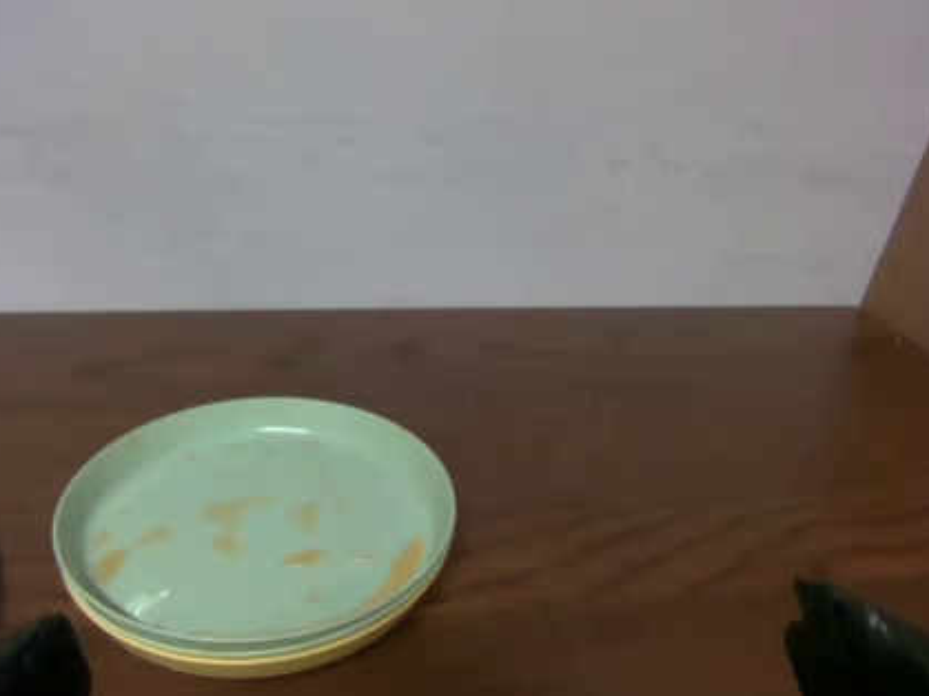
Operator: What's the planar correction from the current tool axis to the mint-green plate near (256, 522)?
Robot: left by 82 mm, then down by 132 mm
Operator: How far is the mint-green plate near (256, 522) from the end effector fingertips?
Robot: approx. 272 mm
